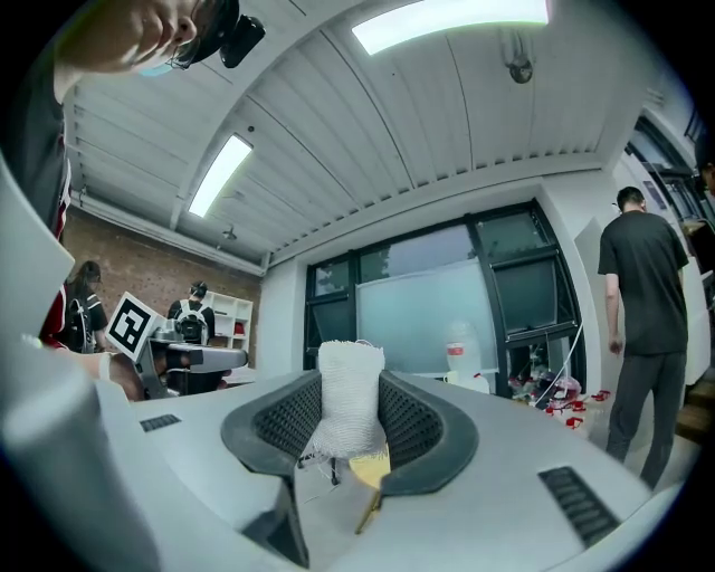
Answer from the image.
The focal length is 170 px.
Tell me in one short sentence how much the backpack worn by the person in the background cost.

I can't tell its price from the photo.

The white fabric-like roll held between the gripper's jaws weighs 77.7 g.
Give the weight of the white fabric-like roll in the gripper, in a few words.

77.7 g

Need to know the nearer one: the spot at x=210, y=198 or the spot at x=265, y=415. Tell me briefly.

Going with the spot at x=265, y=415.

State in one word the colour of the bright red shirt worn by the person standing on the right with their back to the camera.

Black

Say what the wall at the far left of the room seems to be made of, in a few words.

Brown brick

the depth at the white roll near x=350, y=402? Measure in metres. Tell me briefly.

Roughly 0.10 m from the viewpoint.

